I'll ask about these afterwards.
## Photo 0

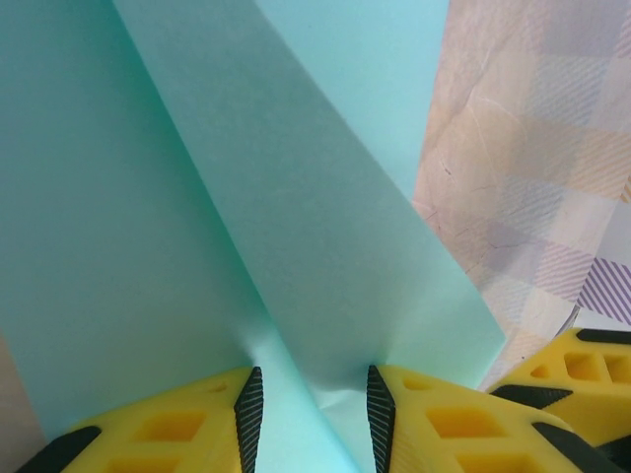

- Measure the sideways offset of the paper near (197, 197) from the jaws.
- Left by 0.020m.
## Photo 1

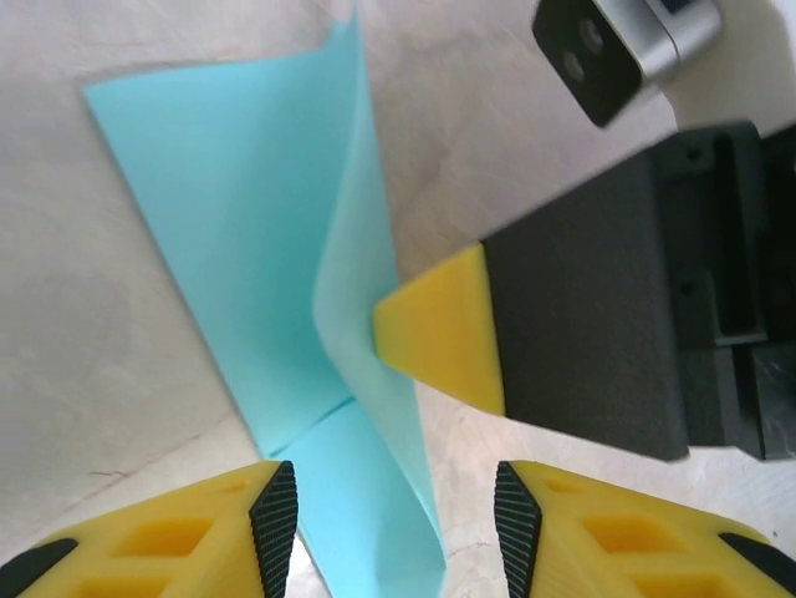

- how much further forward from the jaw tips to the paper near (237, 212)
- 0.060m.
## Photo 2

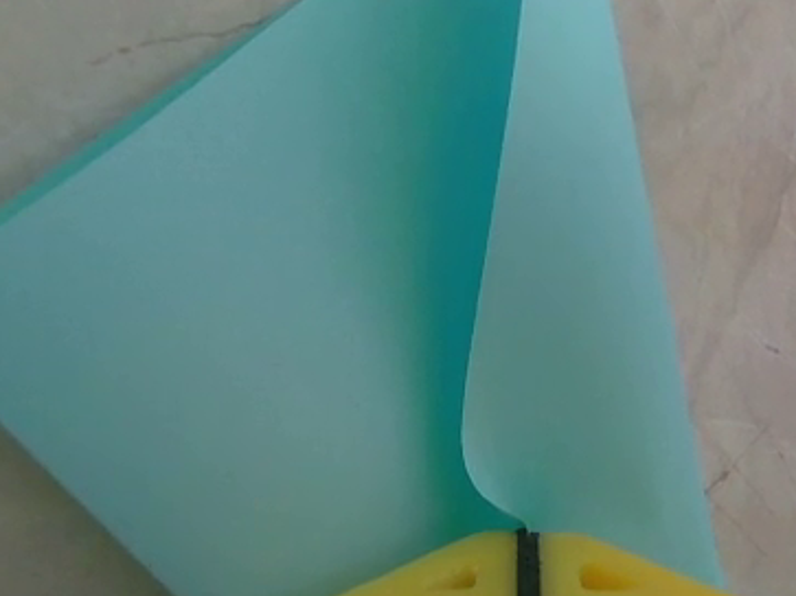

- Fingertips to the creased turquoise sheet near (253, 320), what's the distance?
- 0.042m.
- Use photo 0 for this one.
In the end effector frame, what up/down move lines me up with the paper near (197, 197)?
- Up by 0.050m.
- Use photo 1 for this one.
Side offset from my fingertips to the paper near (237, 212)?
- Left by 0.042m.
